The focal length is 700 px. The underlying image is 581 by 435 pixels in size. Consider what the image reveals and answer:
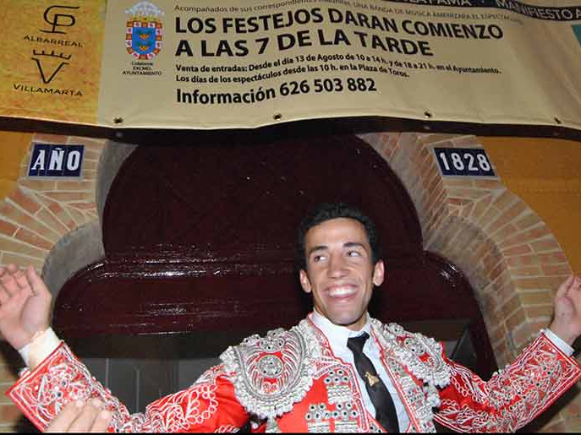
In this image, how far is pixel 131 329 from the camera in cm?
338

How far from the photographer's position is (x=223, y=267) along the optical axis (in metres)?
3.60

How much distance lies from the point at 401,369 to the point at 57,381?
110 cm

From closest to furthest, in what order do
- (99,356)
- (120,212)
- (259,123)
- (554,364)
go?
(554,364), (259,123), (120,212), (99,356)

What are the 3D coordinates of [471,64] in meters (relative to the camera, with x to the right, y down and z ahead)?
(0.87, -0.74, 3.37)

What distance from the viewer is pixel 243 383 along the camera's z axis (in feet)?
7.11

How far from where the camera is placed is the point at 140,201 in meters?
3.73

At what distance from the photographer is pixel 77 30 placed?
3187 mm

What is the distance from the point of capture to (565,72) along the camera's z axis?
3504 millimetres

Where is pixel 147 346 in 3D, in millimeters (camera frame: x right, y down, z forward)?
(-1189, 1077, 5840)

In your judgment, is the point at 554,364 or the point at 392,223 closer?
the point at 554,364

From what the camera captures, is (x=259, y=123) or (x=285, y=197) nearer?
(x=259, y=123)

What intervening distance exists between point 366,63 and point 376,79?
0.10 m

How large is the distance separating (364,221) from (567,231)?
163cm

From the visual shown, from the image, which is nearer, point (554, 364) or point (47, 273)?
point (554, 364)

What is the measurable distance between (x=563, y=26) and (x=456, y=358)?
2425mm

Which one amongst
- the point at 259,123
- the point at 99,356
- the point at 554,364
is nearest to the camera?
the point at 554,364

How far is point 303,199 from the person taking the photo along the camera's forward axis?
3887 millimetres

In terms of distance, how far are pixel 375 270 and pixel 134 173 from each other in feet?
5.75

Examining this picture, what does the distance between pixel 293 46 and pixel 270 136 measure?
3.16ft

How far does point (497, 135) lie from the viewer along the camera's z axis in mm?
3987

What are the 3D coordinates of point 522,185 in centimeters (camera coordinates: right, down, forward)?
(126, -17, 380)

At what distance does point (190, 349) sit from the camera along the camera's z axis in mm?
6456
